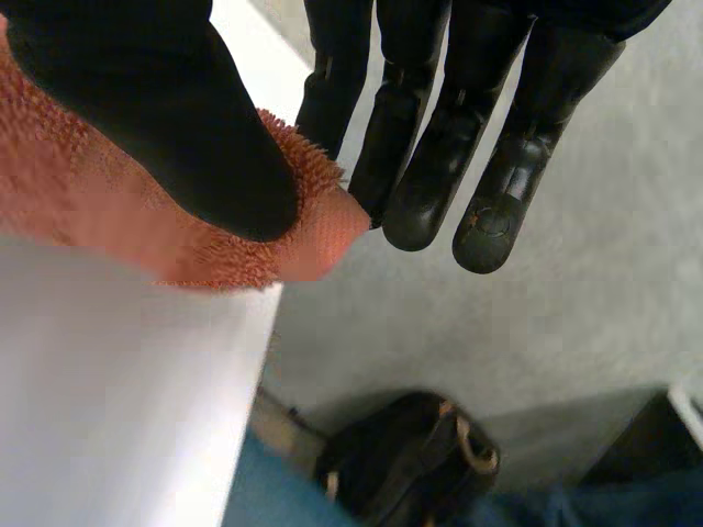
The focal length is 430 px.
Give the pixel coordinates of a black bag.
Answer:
(408, 460)

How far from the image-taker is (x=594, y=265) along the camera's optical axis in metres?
0.695

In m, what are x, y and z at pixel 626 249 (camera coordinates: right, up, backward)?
(0.436, 0.016, -0.671)

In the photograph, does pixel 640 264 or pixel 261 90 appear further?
pixel 640 264

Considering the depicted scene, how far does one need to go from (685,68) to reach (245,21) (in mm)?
525

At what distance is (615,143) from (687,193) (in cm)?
13.6

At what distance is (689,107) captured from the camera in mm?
541

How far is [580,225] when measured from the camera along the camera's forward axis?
2.159 ft

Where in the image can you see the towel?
(165, 220)

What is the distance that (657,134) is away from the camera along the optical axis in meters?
0.565

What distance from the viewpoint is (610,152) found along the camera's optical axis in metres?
0.587

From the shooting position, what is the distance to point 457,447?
0.887 m

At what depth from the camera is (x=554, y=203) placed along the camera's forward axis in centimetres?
64.2

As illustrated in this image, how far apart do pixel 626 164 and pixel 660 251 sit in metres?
0.171

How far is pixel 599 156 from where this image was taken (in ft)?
1.943

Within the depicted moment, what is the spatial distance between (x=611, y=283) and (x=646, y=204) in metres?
0.148

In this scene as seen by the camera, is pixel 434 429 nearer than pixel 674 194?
No

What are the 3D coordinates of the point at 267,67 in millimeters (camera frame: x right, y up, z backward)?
(-88, 212, -476)
